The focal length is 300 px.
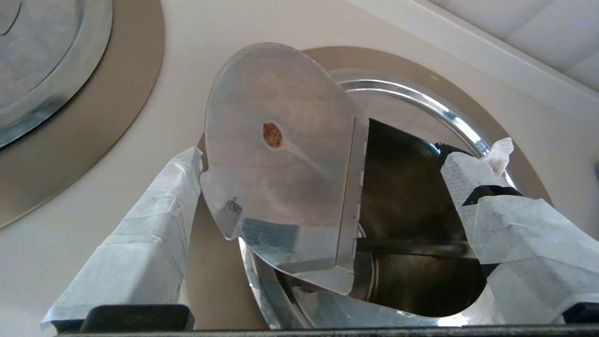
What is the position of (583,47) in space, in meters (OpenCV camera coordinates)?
(0.290, -0.126, 0.309)

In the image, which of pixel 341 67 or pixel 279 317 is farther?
pixel 341 67

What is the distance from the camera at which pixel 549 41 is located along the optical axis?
31.1 centimetres

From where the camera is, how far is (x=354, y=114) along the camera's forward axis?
220 mm

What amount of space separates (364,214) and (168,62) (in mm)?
172

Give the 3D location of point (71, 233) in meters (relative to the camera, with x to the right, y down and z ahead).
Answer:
(-0.116, 0.032, 0.150)

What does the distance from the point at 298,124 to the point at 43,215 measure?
0.466 feet

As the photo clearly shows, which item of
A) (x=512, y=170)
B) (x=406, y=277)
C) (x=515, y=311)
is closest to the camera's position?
(x=515, y=311)

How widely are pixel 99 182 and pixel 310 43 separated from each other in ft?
0.602

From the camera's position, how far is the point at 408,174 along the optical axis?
231 millimetres

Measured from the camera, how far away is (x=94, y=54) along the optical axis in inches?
7.46

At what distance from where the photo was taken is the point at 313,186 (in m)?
0.184

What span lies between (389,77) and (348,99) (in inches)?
2.25

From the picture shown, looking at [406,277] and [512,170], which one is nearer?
[406,277]

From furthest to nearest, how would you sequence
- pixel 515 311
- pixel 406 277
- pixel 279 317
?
1. pixel 406 277
2. pixel 279 317
3. pixel 515 311

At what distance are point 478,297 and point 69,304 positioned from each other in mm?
230

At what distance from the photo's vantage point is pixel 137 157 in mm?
176

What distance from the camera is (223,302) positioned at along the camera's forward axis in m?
0.158

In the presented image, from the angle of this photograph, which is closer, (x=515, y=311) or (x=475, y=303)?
(x=515, y=311)

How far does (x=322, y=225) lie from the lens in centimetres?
17.9

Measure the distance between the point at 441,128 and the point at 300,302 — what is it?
18.7 centimetres

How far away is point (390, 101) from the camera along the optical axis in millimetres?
248

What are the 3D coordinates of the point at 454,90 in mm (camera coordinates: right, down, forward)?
(141, -73, 278)
